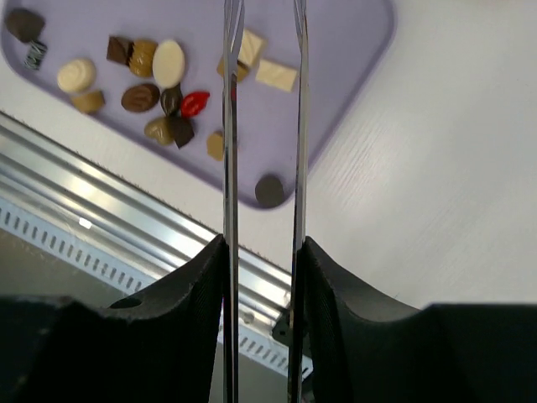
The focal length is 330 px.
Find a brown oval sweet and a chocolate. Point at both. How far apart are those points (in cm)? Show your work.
Brown oval sweet: pixel (138, 98), depth ≈ 29.7 cm
Chocolate: pixel (120, 46), depth ≈ 28.3 cm
Difference in the image plane ≈ 4.2 cm
Depth difference = 29.7 − 28.3 = 1.4 cm
Straight-line distance = √(difference in the image plane² + depth difference²) = √(4.2² + 1.4²) = 4.4 cm
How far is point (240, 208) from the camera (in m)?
0.343
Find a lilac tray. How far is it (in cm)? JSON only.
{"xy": [349, 29], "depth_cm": 27.6}
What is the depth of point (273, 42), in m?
0.285
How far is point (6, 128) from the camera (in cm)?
33.6
